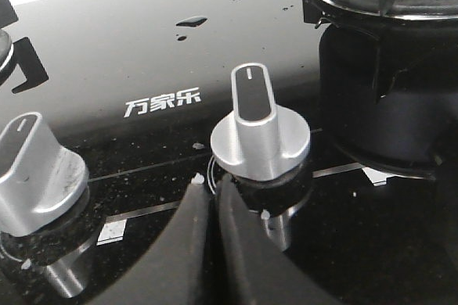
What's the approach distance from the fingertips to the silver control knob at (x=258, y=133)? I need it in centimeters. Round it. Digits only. 3
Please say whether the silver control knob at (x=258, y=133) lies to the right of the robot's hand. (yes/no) yes
